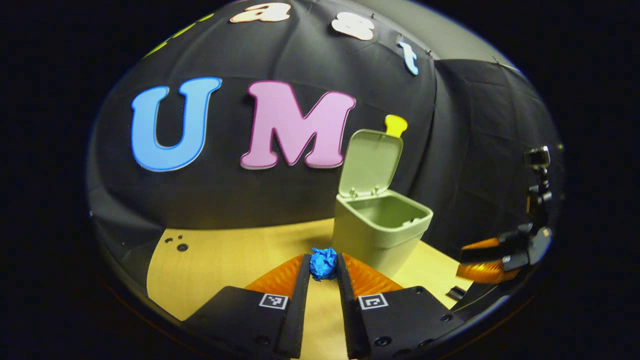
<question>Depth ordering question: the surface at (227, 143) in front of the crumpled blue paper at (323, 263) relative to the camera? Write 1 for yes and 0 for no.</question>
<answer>0</answer>
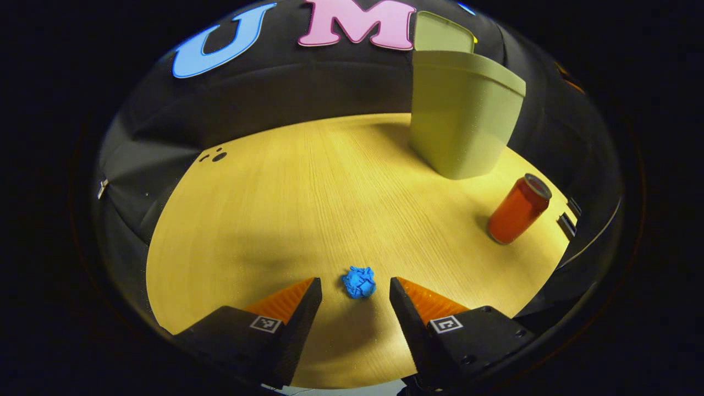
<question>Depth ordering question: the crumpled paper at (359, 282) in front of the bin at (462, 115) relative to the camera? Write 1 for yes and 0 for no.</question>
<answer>1</answer>
